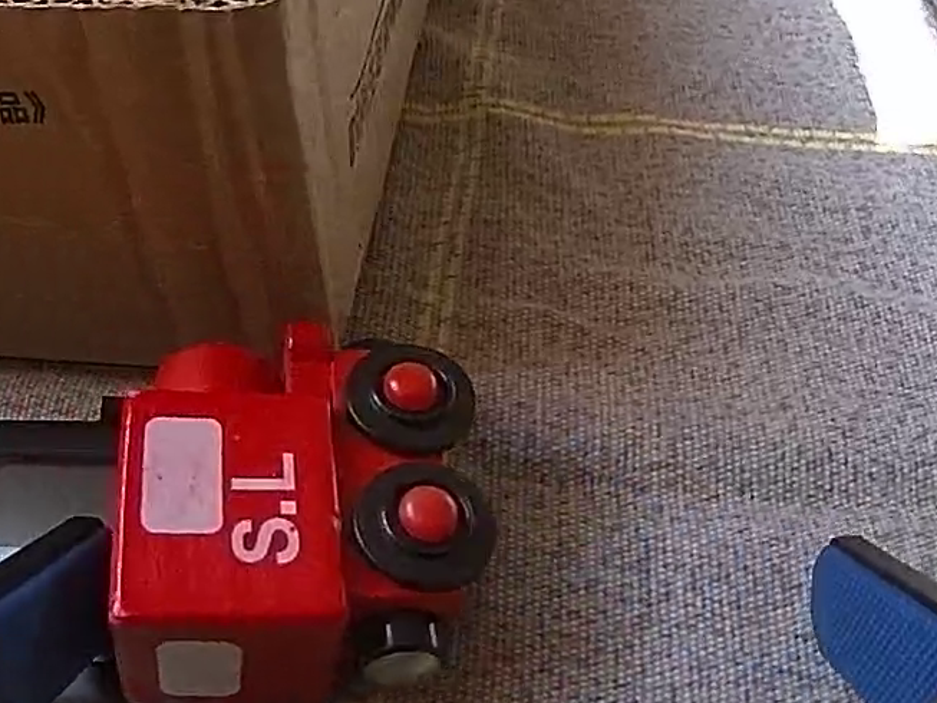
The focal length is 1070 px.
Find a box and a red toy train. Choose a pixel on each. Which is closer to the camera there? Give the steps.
Box: pixel (145, 157), depth ≈ 14.5 cm
Red toy train: pixel (296, 525), depth ≈ 11.8 cm
Comparison: 11.8 < 14.5
Closer: red toy train
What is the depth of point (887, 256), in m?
0.209
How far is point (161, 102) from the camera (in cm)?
13.8
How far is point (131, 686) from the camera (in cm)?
11.6
